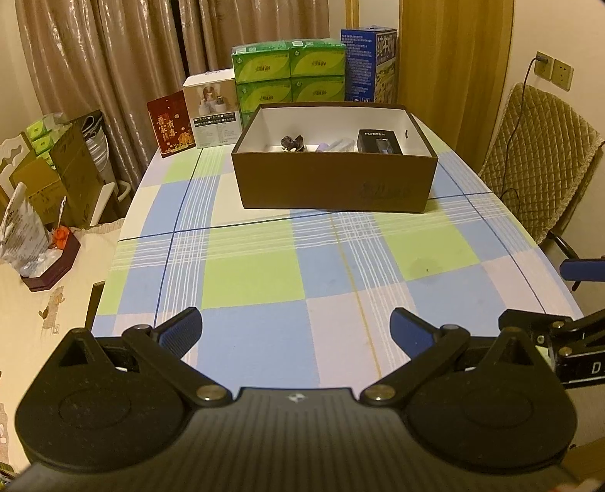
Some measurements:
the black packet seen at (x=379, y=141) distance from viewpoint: 55.4 centimetres
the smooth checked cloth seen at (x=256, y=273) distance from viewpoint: 43.6 centimetres
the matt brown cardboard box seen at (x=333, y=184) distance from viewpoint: 47.6 centimetres
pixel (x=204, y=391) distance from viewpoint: 6.0 centimetres
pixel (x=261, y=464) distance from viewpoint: 4.1 centimetres
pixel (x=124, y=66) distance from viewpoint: 115.4 centimetres
